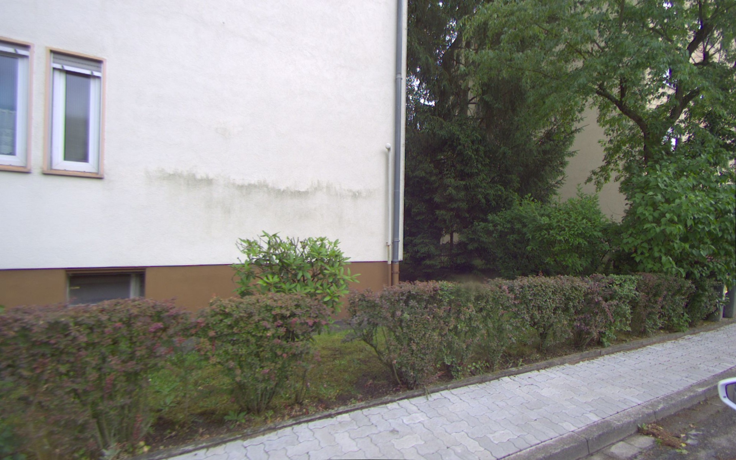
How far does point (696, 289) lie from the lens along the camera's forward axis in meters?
6.24

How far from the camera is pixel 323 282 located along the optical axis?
12.1ft

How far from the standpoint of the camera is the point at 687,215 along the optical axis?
5.38 meters

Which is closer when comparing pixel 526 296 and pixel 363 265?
pixel 526 296

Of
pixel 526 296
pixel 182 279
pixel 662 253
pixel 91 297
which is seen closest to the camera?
pixel 526 296

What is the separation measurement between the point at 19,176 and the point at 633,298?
771cm

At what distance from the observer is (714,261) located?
650cm

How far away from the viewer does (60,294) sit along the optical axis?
4466 millimetres

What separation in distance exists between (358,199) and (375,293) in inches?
61.4

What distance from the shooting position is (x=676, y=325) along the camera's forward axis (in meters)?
5.87

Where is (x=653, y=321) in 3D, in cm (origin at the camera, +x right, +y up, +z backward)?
(412, -123, -550)

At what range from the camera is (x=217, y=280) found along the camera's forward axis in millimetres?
5245

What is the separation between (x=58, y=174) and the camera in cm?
434

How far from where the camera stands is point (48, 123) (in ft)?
14.3

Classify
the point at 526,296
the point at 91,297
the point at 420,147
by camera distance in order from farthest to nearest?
the point at 420,147
the point at 91,297
the point at 526,296

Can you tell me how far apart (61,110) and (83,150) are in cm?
51

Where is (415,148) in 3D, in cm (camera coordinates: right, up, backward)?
(127, 230, -1068)

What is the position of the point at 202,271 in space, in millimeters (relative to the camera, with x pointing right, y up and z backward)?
(-2283, -506, -5128)

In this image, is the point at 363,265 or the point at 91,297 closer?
the point at 363,265

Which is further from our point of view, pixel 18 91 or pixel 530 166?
pixel 530 166

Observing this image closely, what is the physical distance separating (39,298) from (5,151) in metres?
1.73

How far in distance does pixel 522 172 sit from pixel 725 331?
252 inches

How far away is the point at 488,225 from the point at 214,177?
5.42 meters
